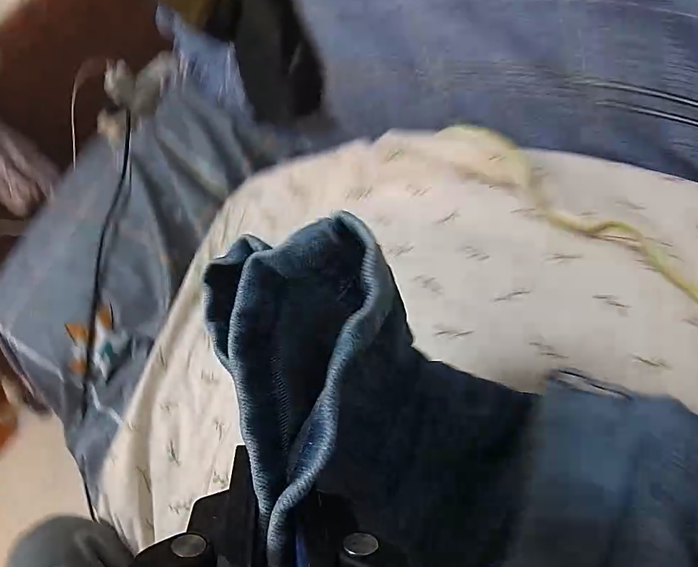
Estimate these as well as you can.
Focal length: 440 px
What is the distance between the camera and pixel (49, 202)?
a: 1.243 m
b: 5.040 m
c: 0.617 m
d: 2.503 m
Answer: c
What is the distance between the camera and pixel (59, 174)?
a: 0.749 m
b: 1.086 m
c: 1.573 m
d: 2.280 m
Answer: a
What is the distance between the camera and pixel (492, 186)?
a: 0.365 m
b: 0.094 m
c: 0.185 m
Answer: a
What is the distance between the camera and pixel (111, 42)?
a: 0.741 m
b: 2.827 m
c: 0.379 m
d: 1.447 m
Answer: a
What is the distance between the camera and pixel (603, 223)?
a: 0.433 m
b: 0.286 m
Answer: b
What is the distance between the camera and pixel (44, 350)?
a: 0.244 m
b: 0.454 m
c: 0.844 m
d: 1.571 m
Answer: b
